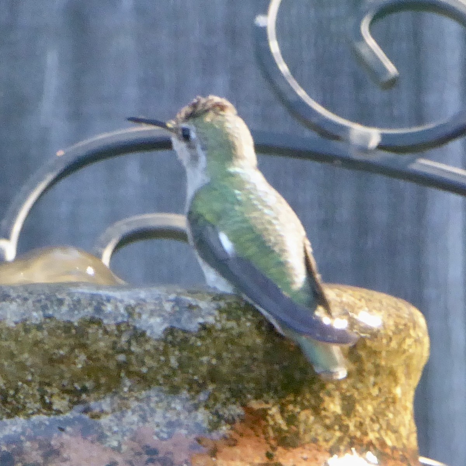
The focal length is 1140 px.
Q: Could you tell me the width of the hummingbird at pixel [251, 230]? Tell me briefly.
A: Roughly 28 mm.
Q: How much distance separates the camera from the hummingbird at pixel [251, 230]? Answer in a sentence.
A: I'd estimate 303 mm.
